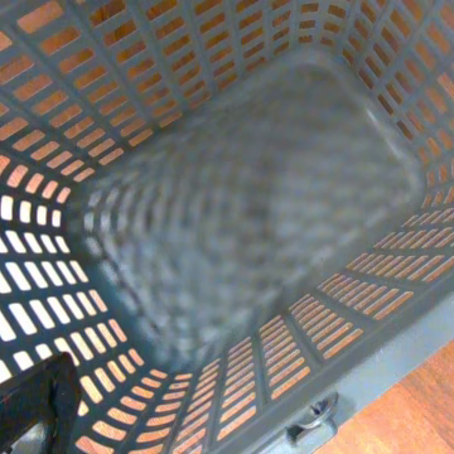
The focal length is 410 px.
the grey basket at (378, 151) left/right of gripper: right
range to the grey basket: 46.5 centimeters
